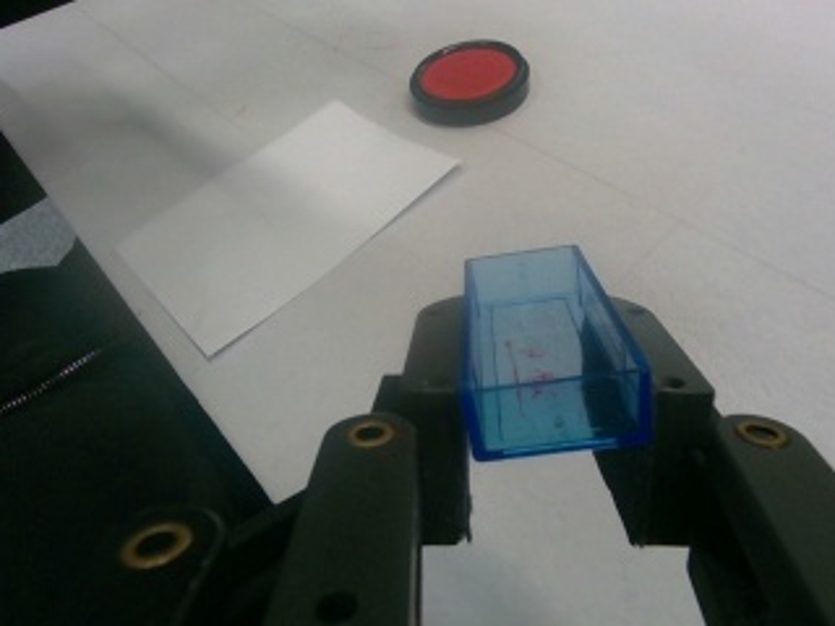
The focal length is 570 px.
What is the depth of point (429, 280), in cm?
25.0
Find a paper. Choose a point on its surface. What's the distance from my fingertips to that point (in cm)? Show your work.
Where the fingertips would meet: at (524, 345), depth ≈ 11.2 cm
Paper: at (228, 254), depth ≈ 27.6 cm
Forward = object depth − fingertip depth = 27.6 − 11.2 = 16.4 cm
Right of the fingertips ≈ -13.1 cm
Down from the fingertips ≈ -3.5 cm
Distance = √(forward² + right² + down²) = √(16.4² + (-13.1)² + (-3.5)²) = 21.3 cm
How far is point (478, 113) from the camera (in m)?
0.309
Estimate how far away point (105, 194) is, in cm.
31.7
